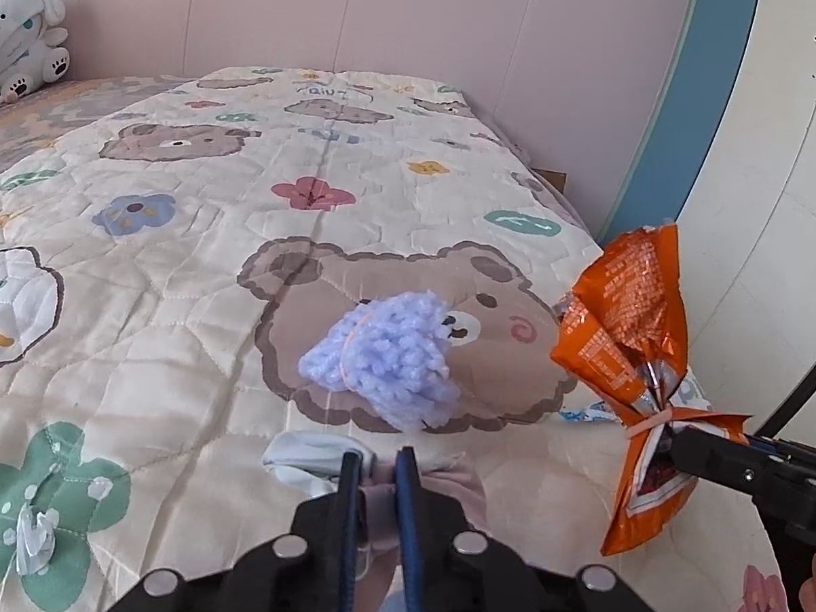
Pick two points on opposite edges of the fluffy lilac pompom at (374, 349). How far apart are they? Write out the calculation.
Actual span ~ 5.0 cm
Edge pixels: (368, 303), (383, 419)
Span in the image = sqrt((383 - 368)**2 + (419 - 303)**2) = 117 px
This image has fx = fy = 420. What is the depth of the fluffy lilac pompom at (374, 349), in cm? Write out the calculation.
Distance from the camera = focal length * actual span / span in the image = 420 * 5.0 / 117 = 17.9 cm
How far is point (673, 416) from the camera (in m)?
0.143
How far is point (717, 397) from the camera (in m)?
0.833
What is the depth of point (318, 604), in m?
0.067
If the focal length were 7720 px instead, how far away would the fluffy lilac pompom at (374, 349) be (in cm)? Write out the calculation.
Distance from the camera = focal length * actual span / span in the image = 7720 * 5.0 / 117 = 329.9 cm
